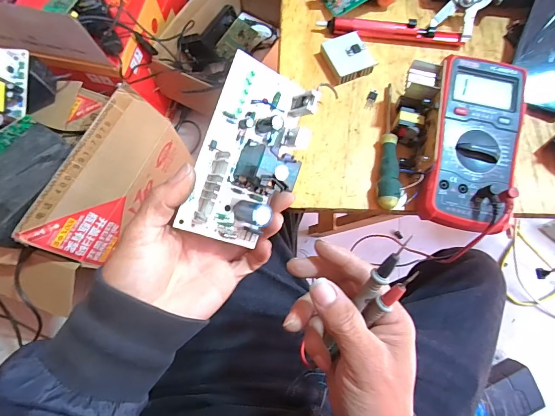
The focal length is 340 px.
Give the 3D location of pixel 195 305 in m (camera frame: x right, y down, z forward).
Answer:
(-0.063, 0.076, 0.273)

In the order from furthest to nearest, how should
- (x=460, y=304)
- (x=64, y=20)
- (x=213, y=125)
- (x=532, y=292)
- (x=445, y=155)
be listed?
(x=532, y=292), (x=64, y=20), (x=460, y=304), (x=445, y=155), (x=213, y=125)

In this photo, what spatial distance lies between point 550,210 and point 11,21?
0.975 metres

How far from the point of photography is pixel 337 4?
1.366 feet

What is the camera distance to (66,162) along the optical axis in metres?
0.579

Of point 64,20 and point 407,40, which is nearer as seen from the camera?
point 407,40

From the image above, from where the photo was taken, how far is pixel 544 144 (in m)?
0.362

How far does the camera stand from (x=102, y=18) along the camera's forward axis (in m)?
0.763

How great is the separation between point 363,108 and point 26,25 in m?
0.720

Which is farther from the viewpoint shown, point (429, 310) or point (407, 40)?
point (429, 310)

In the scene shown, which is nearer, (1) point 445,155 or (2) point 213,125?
(2) point 213,125

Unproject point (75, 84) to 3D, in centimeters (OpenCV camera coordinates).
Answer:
(-40.3, -24.8, 71.0)

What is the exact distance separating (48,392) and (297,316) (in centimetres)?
16.8

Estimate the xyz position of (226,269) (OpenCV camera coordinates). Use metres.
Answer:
(-0.044, 0.054, 0.303)

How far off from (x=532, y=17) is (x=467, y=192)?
250 millimetres

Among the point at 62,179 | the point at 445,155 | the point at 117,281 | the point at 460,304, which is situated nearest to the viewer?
the point at 117,281

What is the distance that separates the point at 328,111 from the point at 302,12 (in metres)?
0.150

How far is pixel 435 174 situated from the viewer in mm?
323

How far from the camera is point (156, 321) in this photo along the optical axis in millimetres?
250

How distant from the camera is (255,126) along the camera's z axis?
0.281 metres

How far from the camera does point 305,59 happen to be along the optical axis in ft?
1.354

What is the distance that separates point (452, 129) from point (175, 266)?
0.961 ft

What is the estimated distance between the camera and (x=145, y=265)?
0.246 meters
